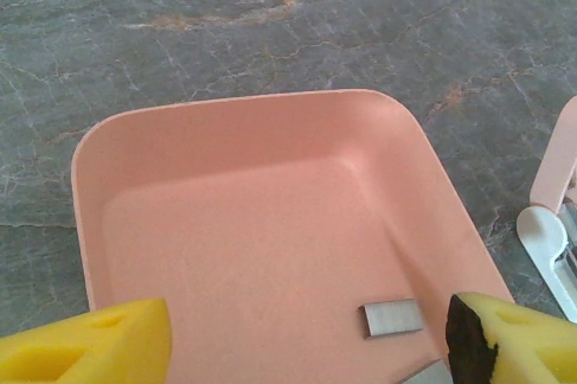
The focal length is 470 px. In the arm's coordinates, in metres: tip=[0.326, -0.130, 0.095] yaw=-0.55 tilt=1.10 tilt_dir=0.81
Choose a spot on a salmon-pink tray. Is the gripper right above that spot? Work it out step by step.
Salmon-pink tray: at (225, 116)
Where the gripper would land: (219, 379)
Offset right in the image ≈ -0.014 m
Offset up in the image ≈ 0.083 m
Image right, in the arm's axes = (cos(yaw), sin(yaw)) = (cos(-0.55), sin(-0.55)) = (0.853, -0.523)
Image up, in the arm's axes = (-sin(yaw), cos(yaw)) = (0.523, 0.853)
Move = offset right × image right + offset up × image up = -0.014 × (0.853, -0.523) + 0.083 × (0.523, 0.853) = (0.031, 0.078) m
New position = tip + move = (0.326, -0.130) + (0.031, 0.078) = (0.357, -0.052) m
Distance to move = √(0.031² + 0.078²) = 0.084 m
Lined up (within 0.02 m)? 0.084 ≥ 0.02, so no
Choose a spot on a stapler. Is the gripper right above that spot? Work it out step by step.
Stapler: at (569, 205)
Where the gripper would land: (219, 379)
Offset right in the image ≈ 0.160 m
Offset up in the image ≈ 0.082 m
Image right, in the arm's axes = (cos(yaw), sin(yaw)) = (cos(-0.55), sin(-0.55)) = (0.853, -0.523)
Image up, in the arm's axes = (-sin(yaw), cos(yaw)) = (0.523, 0.853)
Move = offset right × image right + offset up × image up = 0.160 × (0.853, -0.523) + 0.082 × (0.523, 0.853) = (0.179, -0.014) m
New position = tip + move = (0.326, -0.130) + (0.179, -0.014) = (0.505, -0.144) m
Distance to move = √(0.179² + (-0.014)²) = 0.180 m
Lined up (within 0.02 m)? 0.180 ≥ 0.02, so no
